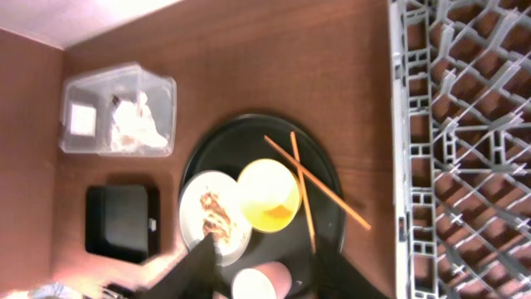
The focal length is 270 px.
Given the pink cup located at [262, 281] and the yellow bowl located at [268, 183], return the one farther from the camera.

The yellow bowl sits farther back.

